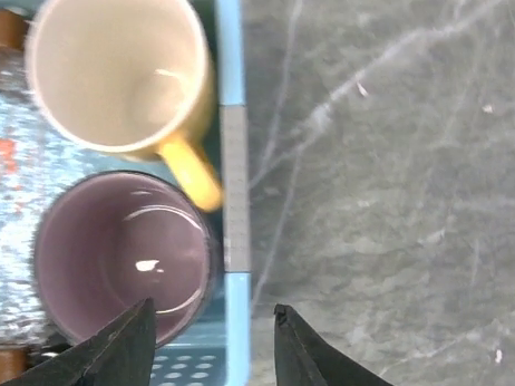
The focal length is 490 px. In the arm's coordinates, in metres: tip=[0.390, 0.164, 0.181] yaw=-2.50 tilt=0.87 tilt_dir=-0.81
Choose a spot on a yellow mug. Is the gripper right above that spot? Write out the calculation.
Yellow mug: pixel (118, 58)
Where the gripper would land: (242, 290)
Gap right in the picture ≈ -0.072 m
Gap up in the picture ≈ 0.124 m
Picture right, in the arm's axes = (cos(yaw), sin(yaw)) = (cos(-2.50), sin(-2.50)) = (-0.801, -0.598)
Picture up, in the arm's axes = (-sin(yaw), cos(yaw)) = (0.598, -0.801)
Move = gap right · picture right + gap up · picture up = -0.072 · (-0.801, -0.598) + 0.124 · (0.598, -0.801) = (0.132, -0.056) m
Target = tip + move = (0.390, 0.164) + (0.132, -0.056) = (0.522, 0.108) m
Distance to move = √(0.132² + (-0.056)²) = 0.143 m
Lined up (within 0.02 m)? 0.143 ≥ 0.02, so no
